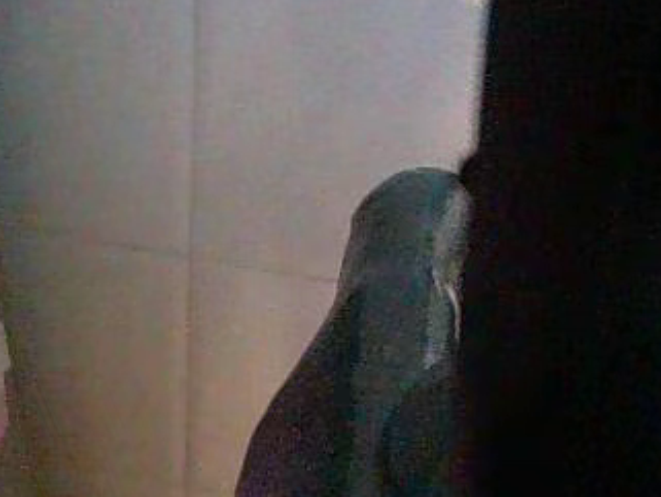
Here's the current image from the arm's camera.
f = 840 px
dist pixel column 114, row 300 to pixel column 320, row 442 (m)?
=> 0.534 meters
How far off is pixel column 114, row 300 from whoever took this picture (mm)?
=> 582 millimeters
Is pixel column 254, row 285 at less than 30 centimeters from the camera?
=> no
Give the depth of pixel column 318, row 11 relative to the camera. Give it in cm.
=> 43.9 centimeters
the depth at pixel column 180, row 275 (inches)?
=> 22.1 inches
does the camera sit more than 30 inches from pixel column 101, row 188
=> no
